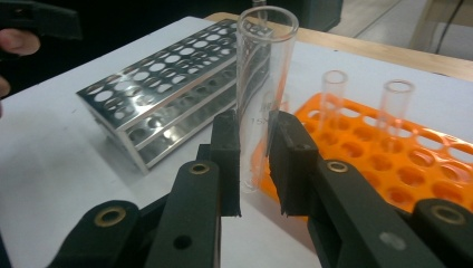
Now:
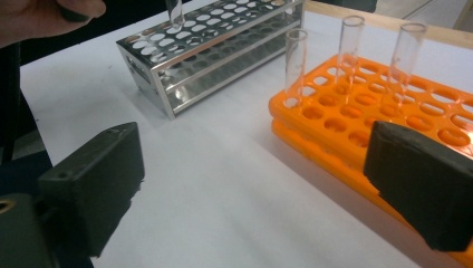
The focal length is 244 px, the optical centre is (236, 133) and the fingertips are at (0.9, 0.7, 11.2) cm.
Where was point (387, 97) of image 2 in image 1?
[375, 146]
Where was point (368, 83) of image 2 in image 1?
[353, 128]
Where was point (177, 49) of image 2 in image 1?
[146, 100]
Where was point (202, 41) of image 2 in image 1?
[172, 90]
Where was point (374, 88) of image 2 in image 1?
[360, 135]
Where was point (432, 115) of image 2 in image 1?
[422, 165]
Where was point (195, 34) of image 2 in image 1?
[165, 80]
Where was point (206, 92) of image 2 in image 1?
[182, 139]
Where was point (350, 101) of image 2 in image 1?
[337, 152]
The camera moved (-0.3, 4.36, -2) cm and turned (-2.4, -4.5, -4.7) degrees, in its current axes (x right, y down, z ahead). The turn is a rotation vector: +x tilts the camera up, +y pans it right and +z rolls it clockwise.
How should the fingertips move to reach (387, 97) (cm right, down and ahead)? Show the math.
In image 1: (375, 146)
Lens distortion: small
Corrected for the turn = (375, 146) rotated by (2.4, 4.5, 4.7) degrees = (400, 149)
Parallax in y = 149 - 97 = 52 px
Pixels from centre = 149 - 133 = 16 px
Depth = (focal length × move down - pixels from centre × move ahead) / parallax = (244 × 4.36 - 16 × (-2)) / 52 = (1063.84 - (-32)) / 52 = 1095.84 / 52 = 21.1 cm
Right of the camera ≈ 13.3 cm
Down from the camera ≈ -3.1 cm
Offset = (right, down, depth) - fingertips = (13.3, -3.1, 21.1) - (0.9, 0.7, 11.2) = (12.4, -3.8, 9.9) cm
Between the fingers? no
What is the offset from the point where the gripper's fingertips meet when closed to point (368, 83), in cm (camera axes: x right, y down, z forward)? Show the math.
In image 1: (353, 128)
Lens distortion: small
Corrected for the turn = (353, 128) rotated by (2.4, 4.5, 4.7) degrees = (378, 128)
Parallax in y = 128 - 83 = 45 px
Pixels from centre = 128 - 133 = -5 px
Depth = (focal length × move down - pixels from centre × move ahead) / parallax = (244 × 4.36 - (-5) × (-2)) / 45 = (1063.84 - 10) / 45 = 1053.84 / 45 = 23.4 cm
Right of the camera ≈ 12.9 cm
Down from the camera ≈ -4.9 cm
Offset = (right, down, depth) - fingertips = (12.9, -4.9, 23.4) - (0.9, 0.7, 11.2) = (12.0, -5.6, 12.2) cm
Between the fingers? no
